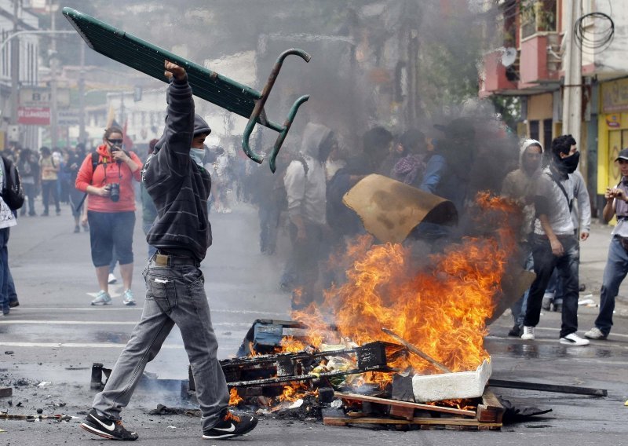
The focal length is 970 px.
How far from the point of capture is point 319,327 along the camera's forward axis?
6965mm

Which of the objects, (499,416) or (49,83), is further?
(49,83)

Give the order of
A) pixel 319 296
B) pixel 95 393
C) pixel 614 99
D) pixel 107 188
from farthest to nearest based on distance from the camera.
pixel 614 99 > pixel 107 188 > pixel 319 296 > pixel 95 393

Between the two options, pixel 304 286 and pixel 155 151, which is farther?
pixel 304 286

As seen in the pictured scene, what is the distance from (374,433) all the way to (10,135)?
36006 millimetres

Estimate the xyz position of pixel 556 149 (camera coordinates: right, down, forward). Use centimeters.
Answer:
(238, -72, 956)

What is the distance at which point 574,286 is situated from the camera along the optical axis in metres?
9.05

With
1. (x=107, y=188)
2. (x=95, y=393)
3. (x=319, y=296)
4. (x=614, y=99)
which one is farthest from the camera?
(x=614, y=99)

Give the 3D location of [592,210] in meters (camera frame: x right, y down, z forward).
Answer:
(6.99, -0.31, 24.45)

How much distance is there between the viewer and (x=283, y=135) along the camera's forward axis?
5727mm

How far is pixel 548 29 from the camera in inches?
1008

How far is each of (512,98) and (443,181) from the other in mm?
23261

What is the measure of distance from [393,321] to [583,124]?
20179 mm

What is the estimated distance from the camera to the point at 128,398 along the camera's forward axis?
527cm

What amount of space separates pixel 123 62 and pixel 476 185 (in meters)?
3.31

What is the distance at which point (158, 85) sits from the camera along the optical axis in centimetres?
1153

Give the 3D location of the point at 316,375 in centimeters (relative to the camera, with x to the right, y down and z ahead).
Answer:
(2, 92, 587)

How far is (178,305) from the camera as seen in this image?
527cm

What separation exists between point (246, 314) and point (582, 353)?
3.59 m

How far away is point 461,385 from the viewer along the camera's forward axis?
5691mm

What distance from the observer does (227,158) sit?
10.9 m

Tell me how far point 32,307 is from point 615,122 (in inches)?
689

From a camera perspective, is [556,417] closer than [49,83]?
Yes
